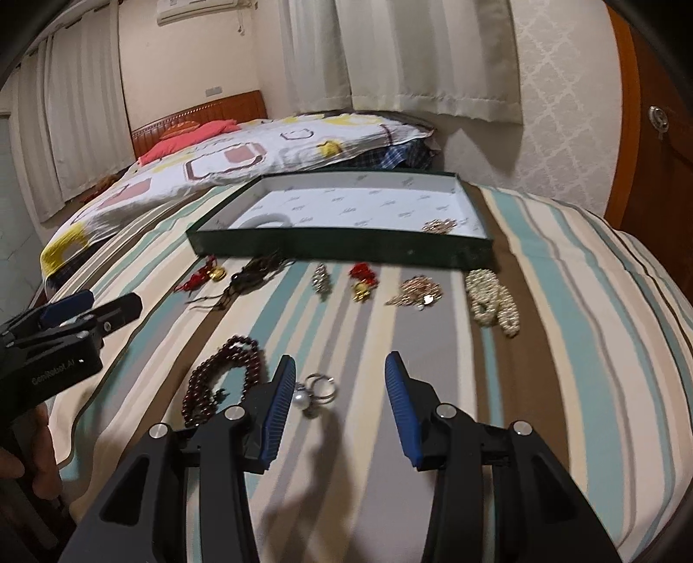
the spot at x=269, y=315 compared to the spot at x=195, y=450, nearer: The spot at x=195, y=450.
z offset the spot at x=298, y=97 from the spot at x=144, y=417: 121.6 centimetres.
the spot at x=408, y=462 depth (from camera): 11.5 centimetres.
